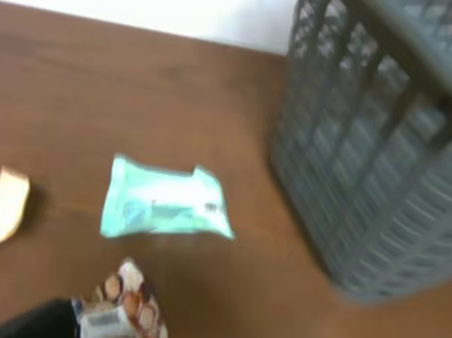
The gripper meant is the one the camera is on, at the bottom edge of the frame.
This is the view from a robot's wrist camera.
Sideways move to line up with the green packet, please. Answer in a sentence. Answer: The horizontal offset in the image from the tool tip to the green packet is 10.6 cm left.
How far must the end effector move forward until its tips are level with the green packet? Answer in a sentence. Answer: The along-axis distance from the fingertips to the green packet works out to 26.9 cm.
